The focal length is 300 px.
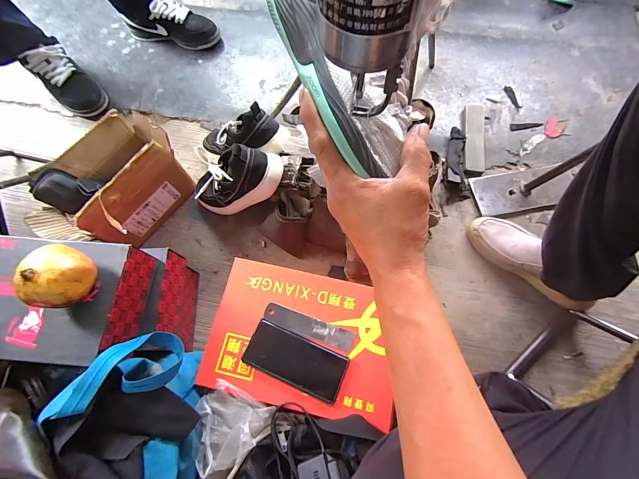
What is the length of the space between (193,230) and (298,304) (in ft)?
1.104

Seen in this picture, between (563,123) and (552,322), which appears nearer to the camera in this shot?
(552,322)

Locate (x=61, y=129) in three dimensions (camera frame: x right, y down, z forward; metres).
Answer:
(-0.672, -0.286, 0.773)

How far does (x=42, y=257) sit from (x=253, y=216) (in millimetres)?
404

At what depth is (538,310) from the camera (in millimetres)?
624

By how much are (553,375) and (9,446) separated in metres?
0.838

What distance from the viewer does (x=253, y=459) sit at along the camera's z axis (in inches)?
17.02

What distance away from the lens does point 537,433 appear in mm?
265

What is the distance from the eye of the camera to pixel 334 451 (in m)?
0.449

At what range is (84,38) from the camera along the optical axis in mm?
834

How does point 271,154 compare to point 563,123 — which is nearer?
point 271,154

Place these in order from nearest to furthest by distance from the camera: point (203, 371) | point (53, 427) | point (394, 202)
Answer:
point (394, 202), point (53, 427), point (203, 371)

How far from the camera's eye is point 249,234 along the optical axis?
2.277 ft

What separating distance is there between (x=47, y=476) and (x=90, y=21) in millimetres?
1100

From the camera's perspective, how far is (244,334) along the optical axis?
19.76 inches

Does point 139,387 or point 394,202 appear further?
point 139,387

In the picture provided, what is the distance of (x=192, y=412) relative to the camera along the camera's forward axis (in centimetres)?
41.1

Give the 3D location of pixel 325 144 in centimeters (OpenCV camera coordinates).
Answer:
(0.5, -7.9, 24.8)

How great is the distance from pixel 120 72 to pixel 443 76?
0.889m

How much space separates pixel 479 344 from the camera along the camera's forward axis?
23.82 inches

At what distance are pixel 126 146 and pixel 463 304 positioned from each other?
768 millimetres

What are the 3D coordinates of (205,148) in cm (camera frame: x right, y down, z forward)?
(-27.5, -22.1, 71.9)

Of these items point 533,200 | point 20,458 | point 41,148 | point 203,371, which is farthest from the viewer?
point 41,148
